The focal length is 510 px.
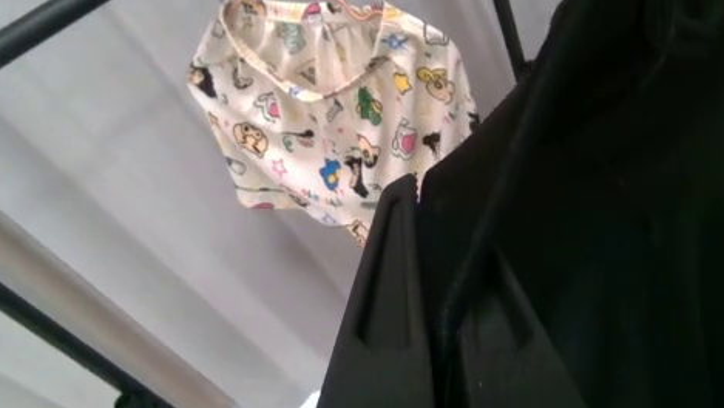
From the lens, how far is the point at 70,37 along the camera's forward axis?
32.00 inches

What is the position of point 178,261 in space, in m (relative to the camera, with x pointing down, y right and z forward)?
(0.121, -0.378, 1.047)

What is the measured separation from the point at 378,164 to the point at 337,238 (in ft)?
1.988

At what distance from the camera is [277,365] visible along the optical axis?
4.156ft

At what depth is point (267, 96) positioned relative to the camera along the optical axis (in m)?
0.657

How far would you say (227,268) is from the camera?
1.101 meters

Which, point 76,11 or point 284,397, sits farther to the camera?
point 284,397

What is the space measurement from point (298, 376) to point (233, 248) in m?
0.432

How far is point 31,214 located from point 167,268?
0.260m

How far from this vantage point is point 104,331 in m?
1.029

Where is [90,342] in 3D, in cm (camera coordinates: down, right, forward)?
(28.0, -54.7, 102.4)

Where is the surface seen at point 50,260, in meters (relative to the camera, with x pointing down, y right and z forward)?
(0.105, -0.575, 0.940)

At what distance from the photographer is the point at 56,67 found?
823 mm

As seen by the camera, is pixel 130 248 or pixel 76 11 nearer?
pixel 76 11

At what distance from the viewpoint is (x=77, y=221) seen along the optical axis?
0.928 m

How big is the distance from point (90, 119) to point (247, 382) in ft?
2.355

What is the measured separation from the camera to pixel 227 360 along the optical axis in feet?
3.917

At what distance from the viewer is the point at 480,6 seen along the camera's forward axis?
112.1cm

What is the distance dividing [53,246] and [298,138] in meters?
0.563

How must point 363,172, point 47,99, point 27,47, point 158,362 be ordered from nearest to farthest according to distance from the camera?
point 27,47 → point 363,172 → point 47,99 → point 158,362

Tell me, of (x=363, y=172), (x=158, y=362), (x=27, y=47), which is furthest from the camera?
(x=158, y=362)

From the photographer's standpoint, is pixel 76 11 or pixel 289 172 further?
pixel 289 172

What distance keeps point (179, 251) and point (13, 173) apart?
0.318m
